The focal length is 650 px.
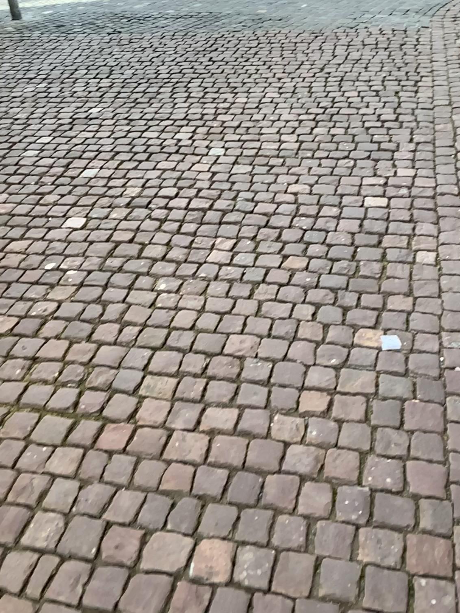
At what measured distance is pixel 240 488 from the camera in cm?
177

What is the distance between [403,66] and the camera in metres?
4.71

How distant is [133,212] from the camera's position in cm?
309

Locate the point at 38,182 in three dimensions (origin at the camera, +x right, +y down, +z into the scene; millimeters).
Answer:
(-1024, -665, 3476)

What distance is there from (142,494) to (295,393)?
56cm

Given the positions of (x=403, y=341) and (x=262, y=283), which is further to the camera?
(x=262, y=283)

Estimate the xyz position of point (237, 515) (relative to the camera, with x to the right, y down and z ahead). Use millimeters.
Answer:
(20, 532, 1699)

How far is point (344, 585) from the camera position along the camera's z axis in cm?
152

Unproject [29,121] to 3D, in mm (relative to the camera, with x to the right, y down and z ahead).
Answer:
(-1338, -1238, 4310)

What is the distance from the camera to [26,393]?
2.14 metres

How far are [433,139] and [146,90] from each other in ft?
7.12

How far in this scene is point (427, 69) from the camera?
15.0 ft

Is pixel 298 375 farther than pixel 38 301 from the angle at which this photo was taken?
No

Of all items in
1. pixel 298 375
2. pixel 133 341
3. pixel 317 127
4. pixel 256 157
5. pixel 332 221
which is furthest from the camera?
pixel 317 127

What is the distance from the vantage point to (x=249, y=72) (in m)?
4.88

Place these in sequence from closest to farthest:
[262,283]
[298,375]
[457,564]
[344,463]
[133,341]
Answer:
[457,564] < [344,463] < [298,375] < [133,341] < [262,283]

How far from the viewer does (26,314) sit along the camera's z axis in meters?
2.51

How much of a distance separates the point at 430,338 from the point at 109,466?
3.65 feet

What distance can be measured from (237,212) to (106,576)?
1.81 metres

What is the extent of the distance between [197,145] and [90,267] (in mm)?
1300

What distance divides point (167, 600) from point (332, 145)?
8.71 ft

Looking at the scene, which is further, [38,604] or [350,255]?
[350,255]

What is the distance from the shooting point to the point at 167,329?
235cm
